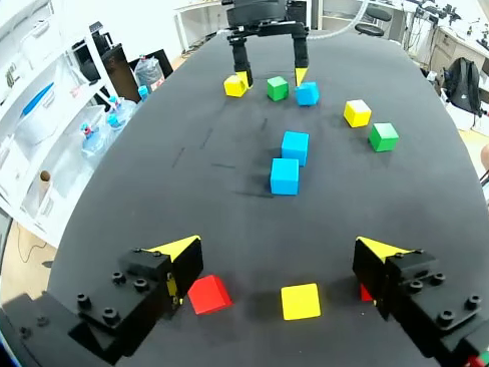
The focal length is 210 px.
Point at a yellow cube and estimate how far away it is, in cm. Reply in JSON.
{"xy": [300, 299], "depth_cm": 14.8}
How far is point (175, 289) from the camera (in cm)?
7.2
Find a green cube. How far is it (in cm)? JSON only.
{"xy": [384, 137], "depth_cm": 25.8}
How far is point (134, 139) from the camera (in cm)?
32.4
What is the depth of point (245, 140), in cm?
30.5
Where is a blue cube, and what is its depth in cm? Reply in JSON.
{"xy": [284, 177], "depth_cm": 22.6}
